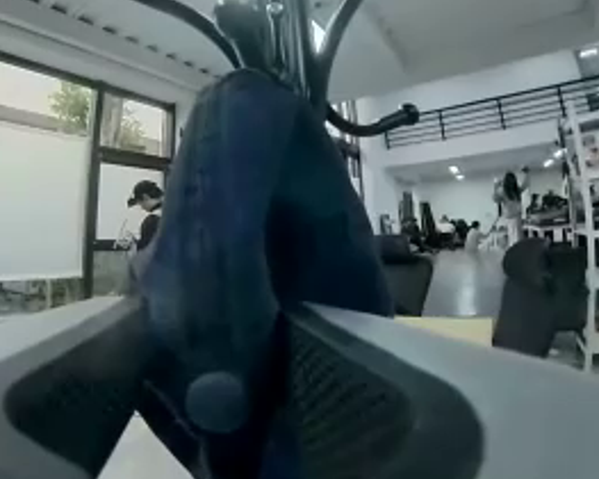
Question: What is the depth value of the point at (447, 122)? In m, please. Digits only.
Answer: 5.393

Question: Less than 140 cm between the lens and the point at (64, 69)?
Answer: nope

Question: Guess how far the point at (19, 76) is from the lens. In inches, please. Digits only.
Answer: 77.1

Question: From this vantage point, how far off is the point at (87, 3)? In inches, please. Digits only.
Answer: 69.0

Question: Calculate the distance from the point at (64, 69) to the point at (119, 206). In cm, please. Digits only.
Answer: 136.1

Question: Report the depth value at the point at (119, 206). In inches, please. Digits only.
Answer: 114.7

